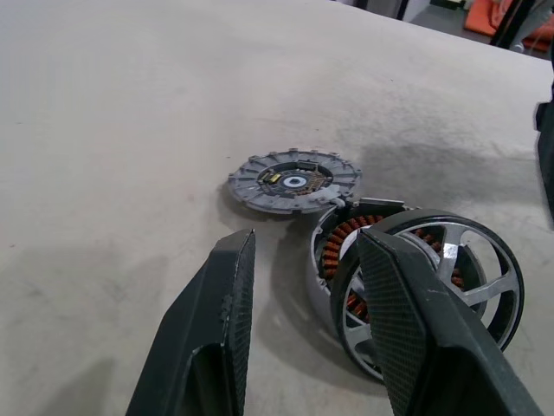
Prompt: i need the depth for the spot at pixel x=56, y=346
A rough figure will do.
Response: 151mm.

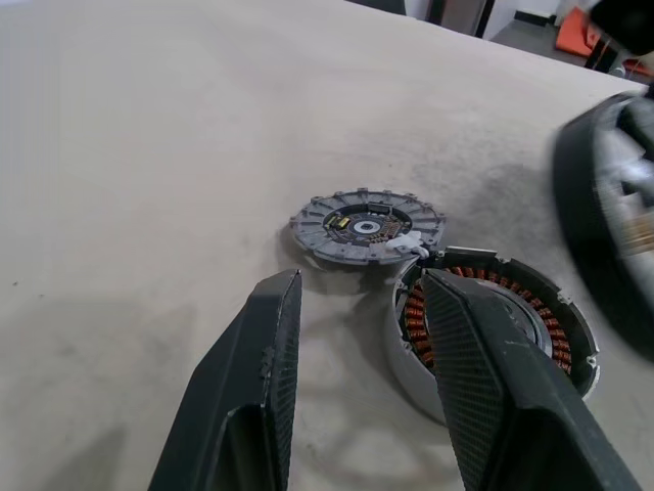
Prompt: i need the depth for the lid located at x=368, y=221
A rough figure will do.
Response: 237mm.

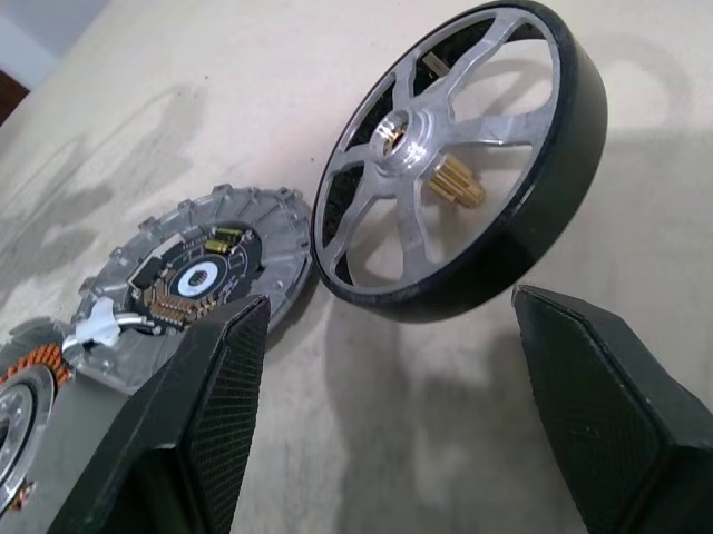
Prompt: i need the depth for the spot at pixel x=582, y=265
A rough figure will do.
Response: 98mm.

